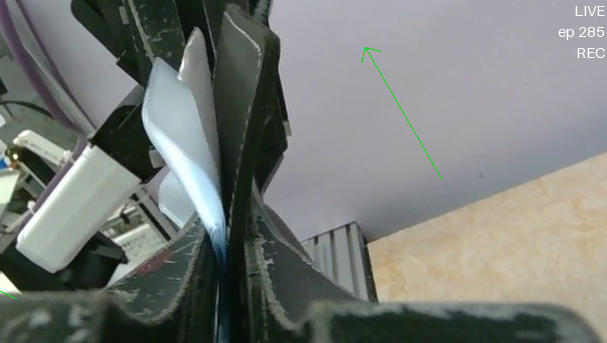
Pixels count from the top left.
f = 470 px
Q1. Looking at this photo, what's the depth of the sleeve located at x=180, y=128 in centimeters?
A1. 12.9

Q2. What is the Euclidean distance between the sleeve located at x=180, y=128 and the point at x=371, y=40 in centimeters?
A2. 56.4

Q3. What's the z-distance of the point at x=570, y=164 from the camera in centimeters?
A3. 75.2

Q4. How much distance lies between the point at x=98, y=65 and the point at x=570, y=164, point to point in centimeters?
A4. 72.6

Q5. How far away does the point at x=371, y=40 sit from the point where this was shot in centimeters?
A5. 65.1

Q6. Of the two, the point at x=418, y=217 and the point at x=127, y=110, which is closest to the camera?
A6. point at x=127, y=110

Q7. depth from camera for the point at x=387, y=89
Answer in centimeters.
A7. 69.1

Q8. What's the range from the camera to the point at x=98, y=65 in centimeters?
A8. 66.0

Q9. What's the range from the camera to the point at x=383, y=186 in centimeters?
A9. 78.3

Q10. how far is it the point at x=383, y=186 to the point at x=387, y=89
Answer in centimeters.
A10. 17.0

